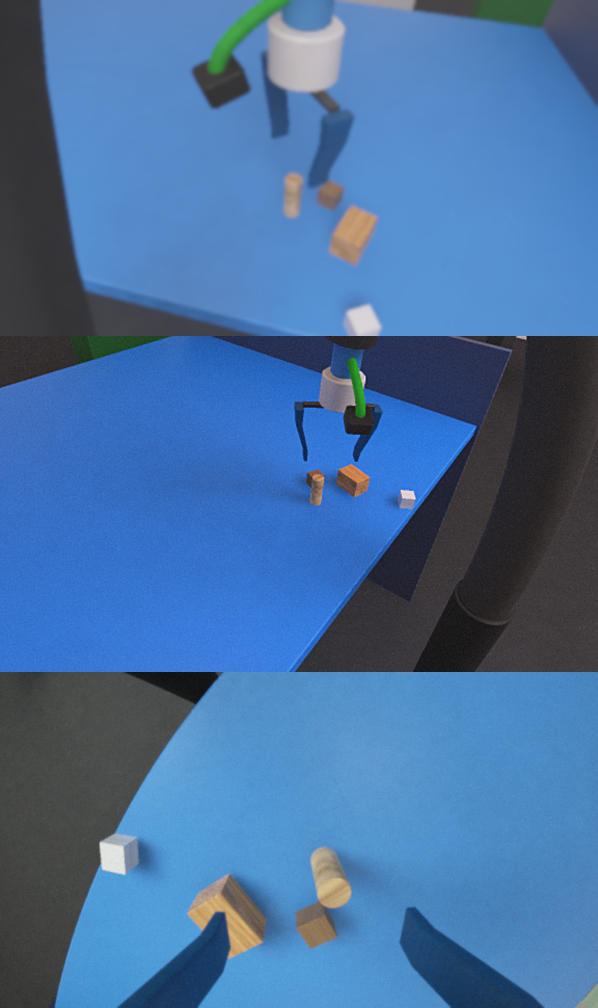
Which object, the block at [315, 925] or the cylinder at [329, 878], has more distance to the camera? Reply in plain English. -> The block is farther.
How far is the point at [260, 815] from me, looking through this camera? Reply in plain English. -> Approximately 224 mm.
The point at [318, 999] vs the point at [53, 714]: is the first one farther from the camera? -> No.
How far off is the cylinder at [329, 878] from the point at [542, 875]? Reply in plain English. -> Around 298 mm, point to point.
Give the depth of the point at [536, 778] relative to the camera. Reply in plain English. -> Its depth is about 220 mm.
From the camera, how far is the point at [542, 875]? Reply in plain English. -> Around 257 mm.
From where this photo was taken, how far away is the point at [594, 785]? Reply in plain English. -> About 223 mm from the camera.
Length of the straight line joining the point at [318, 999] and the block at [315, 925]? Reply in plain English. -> approx 133 mm
